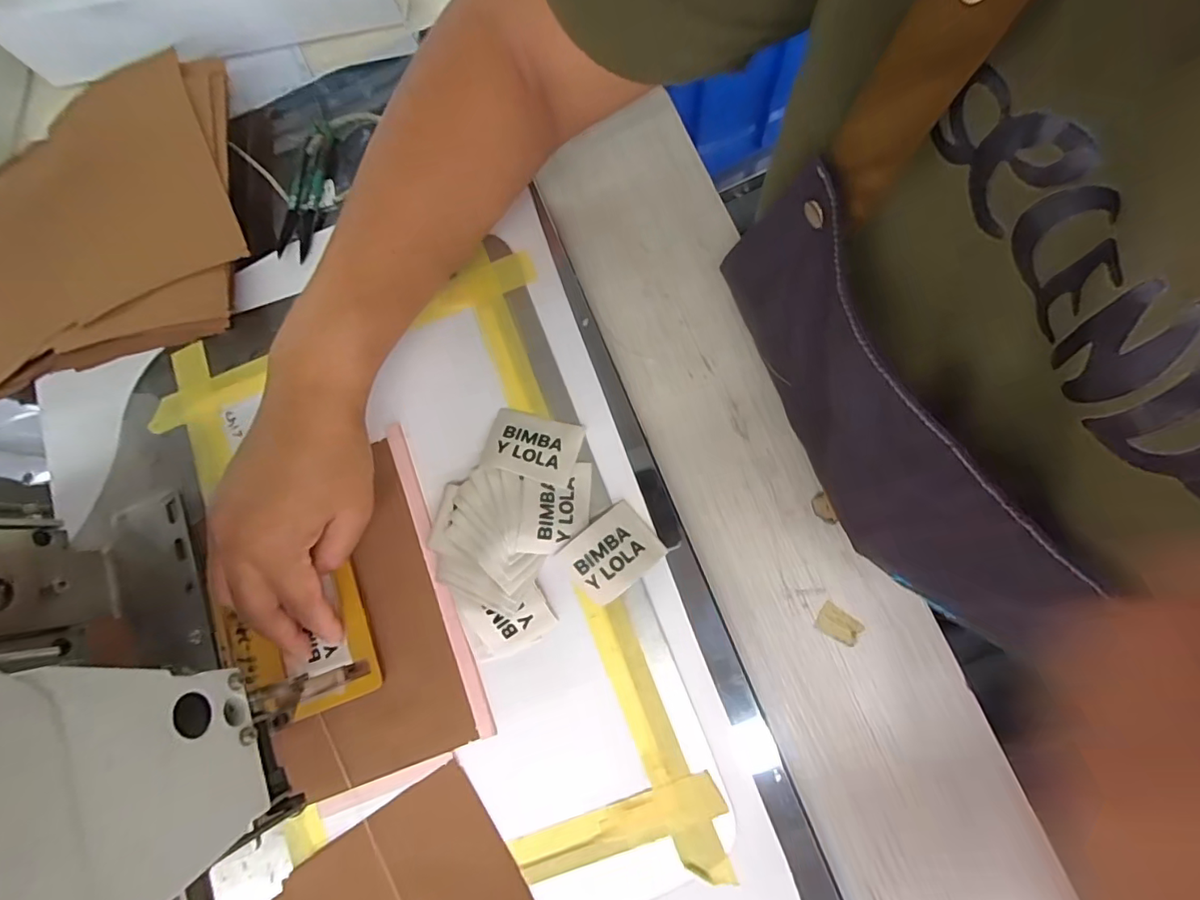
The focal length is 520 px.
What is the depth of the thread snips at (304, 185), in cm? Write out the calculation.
Endpoints: (329, 130), (300, 259)
Real span ~ 9.4 cm
Span in the image = sqrt((329 - 300)**2 + (259 - 130)**2) = 132 px
Depth = focal length * real span / span in the image = 520 * 9.4 / 132 = 37.0 cm
